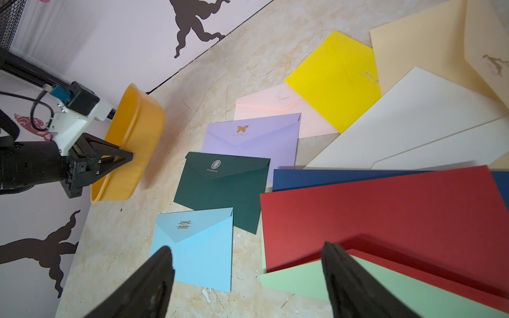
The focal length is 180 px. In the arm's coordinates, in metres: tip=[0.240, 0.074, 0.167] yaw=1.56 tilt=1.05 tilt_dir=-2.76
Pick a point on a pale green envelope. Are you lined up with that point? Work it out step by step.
Pale green envelope: at (303, 278)
Spot straight below the gripper: (321, 252)
Gap right in the picture ≈ -0.024 m
Gap up in the picture ≈ -0.025 m
Picture right, in the arm's axes = (cos(yaw), sin(yaw)) = (cos(1.56), sin(1.56)) = (0.011, 1.000)
Picture up, in the arm's axes = (-sin(yaw), cos(yaw)) = (-1.000, 0.011)
Move = gap right * picture right + gap up * picture up = -0.024 * (0.011, 1.000) + (-0.025) * (-1.000, 0.011) = (0.025, -0.024) m
Target = tip + move = (0.240, 0.074) + (0.025, -0.024) = (0.265, 0.050) m
Distance to move = sqrt(0.025^2 + (-0.024)^2) = 0.035 m
Lined up (within 0.02 m)? 0.035 >= 0.02, so no
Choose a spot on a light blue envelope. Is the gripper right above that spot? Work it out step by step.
Light blue envelope: at (198, 253)
Spot straight below the gripper: (321, 252)
Gap right in the picture ≈ -0.211 m
Gap up in the picture ≈ -0.004 m
Picture right, in the arm's axes = (cos(yaw), sin(yaw)) = (cos(1.56), sin(1.56)) = (0.011, 1.000)
Picture up, in the arm's axes = (-sin(yaw), cos(yaw)) = (-1.000, 0.011)
Move = gap right * picture right + gap up * picture up = -0.211 * (0.011, 1.000) + (-0.004) * (-1.000, 0.011) = (0.002, -0.211) m
Target = tip + move = (0.240, 0.074) + (0.002, -0.211) = (0.242, -0.137) m
Distance to move = sqrt(0.002^2 + (-0.211)^2) = 0.211 m
Lined up (within 0.02 m)? 0.211 >= 0.02, so no
